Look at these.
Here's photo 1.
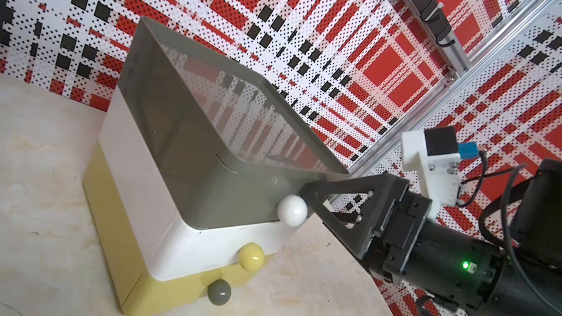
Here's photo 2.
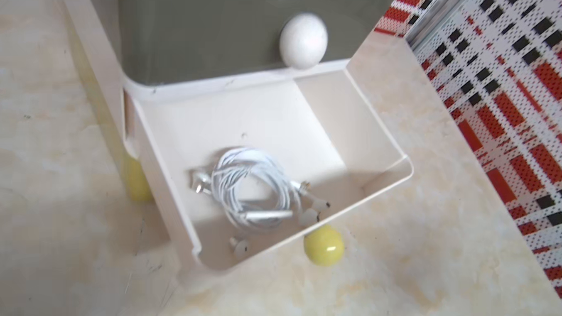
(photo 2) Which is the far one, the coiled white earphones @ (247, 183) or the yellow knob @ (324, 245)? coiled white earphones
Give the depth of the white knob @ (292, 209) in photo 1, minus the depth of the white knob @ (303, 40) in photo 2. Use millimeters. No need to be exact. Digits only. 97
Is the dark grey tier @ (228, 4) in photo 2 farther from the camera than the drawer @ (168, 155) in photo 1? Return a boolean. false
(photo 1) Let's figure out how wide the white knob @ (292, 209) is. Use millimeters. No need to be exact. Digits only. 28
